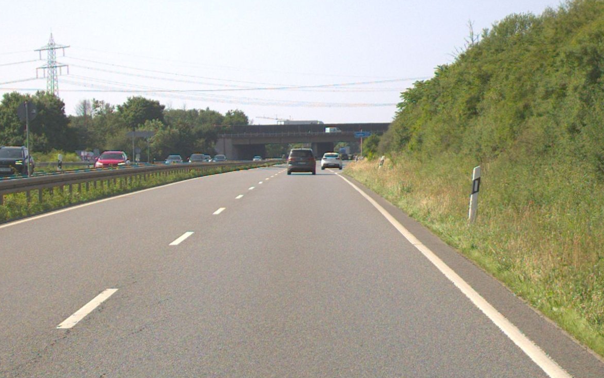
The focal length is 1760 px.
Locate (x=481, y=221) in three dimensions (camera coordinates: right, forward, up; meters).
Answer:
(3.03, 29.75, -0.55)

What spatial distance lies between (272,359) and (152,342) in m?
1.51

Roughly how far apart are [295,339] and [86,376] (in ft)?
8.24

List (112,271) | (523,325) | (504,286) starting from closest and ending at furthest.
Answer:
(523,325), (504,286), (112,271)

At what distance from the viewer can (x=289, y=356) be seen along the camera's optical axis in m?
12.7

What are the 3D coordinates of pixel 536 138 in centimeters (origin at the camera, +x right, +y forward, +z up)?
(702, 5264, 149)

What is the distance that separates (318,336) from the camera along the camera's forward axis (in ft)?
45.7

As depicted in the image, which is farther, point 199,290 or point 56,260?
point 56,260

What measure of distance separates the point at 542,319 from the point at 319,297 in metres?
2.88

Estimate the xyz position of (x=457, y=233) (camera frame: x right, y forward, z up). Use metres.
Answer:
(2.49, 28.21, -0.71)

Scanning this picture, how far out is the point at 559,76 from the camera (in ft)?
171

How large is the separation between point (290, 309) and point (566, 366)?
4.56m

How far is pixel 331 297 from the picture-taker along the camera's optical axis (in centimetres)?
1731

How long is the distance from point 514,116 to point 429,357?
1844 inches

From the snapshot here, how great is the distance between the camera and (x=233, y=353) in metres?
12.7

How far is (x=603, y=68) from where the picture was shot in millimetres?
40495

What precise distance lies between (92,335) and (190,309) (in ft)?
7.34

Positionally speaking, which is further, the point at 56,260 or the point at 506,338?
the point at 56,260

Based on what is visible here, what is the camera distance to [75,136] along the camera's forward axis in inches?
2370

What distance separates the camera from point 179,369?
11.8 m

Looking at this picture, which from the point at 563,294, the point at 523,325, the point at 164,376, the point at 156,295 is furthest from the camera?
the point at 156,295

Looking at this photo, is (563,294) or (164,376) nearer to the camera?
(164,376)

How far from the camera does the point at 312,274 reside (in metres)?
20.0
